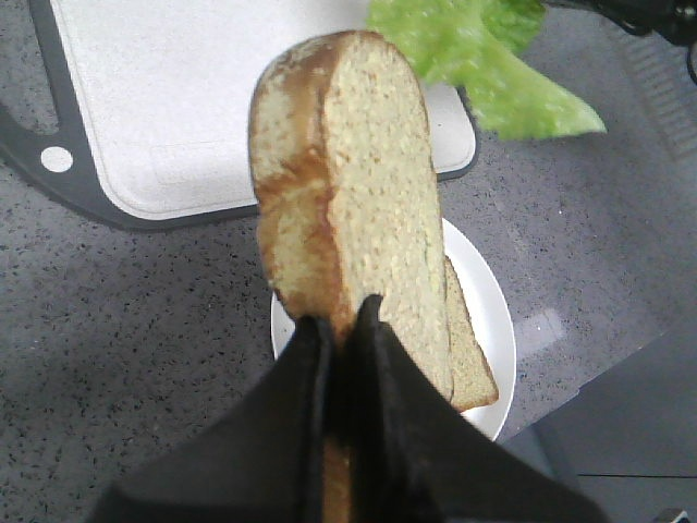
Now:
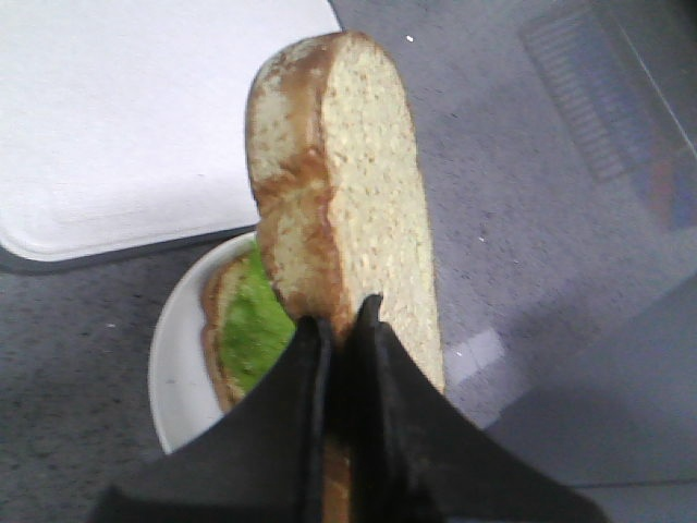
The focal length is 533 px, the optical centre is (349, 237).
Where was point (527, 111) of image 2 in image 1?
[607, 81]
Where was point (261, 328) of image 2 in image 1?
hidden
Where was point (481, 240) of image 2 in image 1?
[560, 213]
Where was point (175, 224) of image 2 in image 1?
hidden
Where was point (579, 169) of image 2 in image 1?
[661, 142]
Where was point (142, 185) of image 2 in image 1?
[236, 150]
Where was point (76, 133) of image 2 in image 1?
[176, 98]
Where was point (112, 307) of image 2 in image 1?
[213, 266]
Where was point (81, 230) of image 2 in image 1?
[183, 191]
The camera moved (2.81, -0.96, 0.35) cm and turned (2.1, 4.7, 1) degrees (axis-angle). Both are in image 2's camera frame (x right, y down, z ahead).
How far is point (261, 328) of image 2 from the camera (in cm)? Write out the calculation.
Same point in image 1: hidden, so can't triangulate
Estimated depth: about 31.6 cm
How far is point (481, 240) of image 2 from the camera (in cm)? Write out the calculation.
Same point in image 1: (560, 213)
Lens distortion: small
Without the rotation = (560, 213) rotated by (-2.1, -4.7, -1) degrees = (510, 230)
Disparity in x = 510 - 481 = 29 px
Pixels from centre = 510 - 349 = 161 px
Depth = (focal length * move right - pixels from centre * move ahead) / disparity = (533 * 2.81 - 161 * 0.35) / 29 = (1497.73 - 56.35) / 29 = 1441.38 / 29 = 49.7 cm
